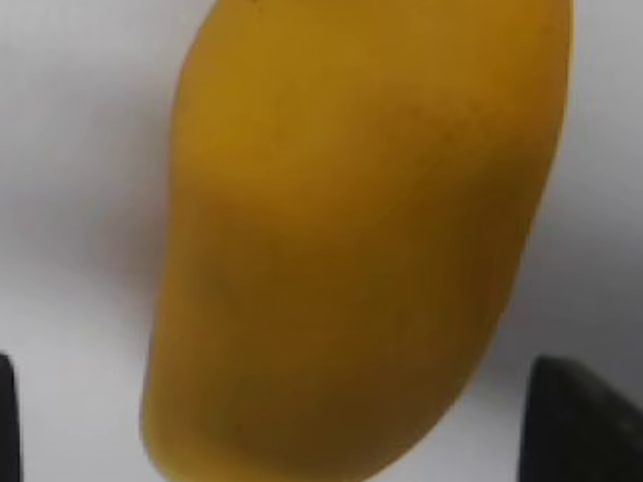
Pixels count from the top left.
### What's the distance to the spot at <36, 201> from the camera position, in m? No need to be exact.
Approximately 0.19 meters.

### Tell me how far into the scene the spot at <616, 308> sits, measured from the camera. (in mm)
Somewhere near 215 millimeters.

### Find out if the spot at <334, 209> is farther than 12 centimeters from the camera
Yes

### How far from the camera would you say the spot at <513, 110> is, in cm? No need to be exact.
15 centimeters from the camera.

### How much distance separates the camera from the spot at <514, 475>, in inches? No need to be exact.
About 9 inches from the camera.

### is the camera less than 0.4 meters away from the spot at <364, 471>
Yes

